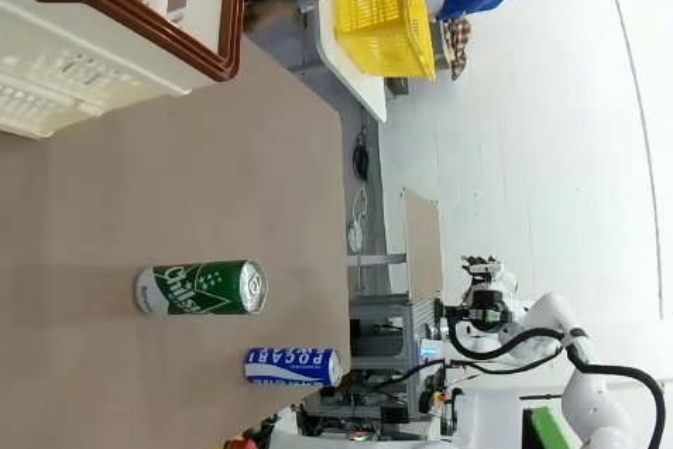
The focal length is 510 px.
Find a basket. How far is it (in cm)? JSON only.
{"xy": [383, 33], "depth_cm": 111.2}
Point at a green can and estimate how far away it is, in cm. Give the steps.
Pixel: (232, 287)
Edges: (201, 263), (201, 314)
Apparent size = 314 − 263 = 51 px
Real size ≈ 4.9 cm
Depth = focal length × real size / apparent size = 510 × 4.9 / 51 = 49.0 cm
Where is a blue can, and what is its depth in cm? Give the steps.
Pixel: (267, 366)
Edges: (244, 365), (340, 368)
Apparent size = √((340 − 244)² + (368 − 365)²) = 96 px
Real size ≈ 13.7 cm
Depth = focal length × real size / apparent size = 510 × 13.7 / 96 = 72.8 cm
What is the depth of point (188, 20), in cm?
32.1
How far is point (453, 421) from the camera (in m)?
2.93
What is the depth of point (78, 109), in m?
0.33
